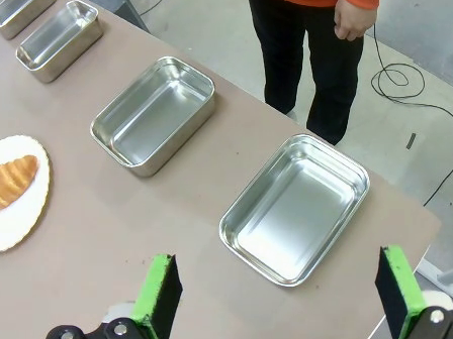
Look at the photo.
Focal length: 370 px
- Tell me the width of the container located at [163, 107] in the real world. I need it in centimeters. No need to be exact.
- 19 centimeters
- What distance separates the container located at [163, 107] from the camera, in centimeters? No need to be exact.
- 59 centimeters
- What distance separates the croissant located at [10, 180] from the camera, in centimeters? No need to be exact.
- 51 centimeters
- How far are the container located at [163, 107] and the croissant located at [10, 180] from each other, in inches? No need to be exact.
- 12 inches
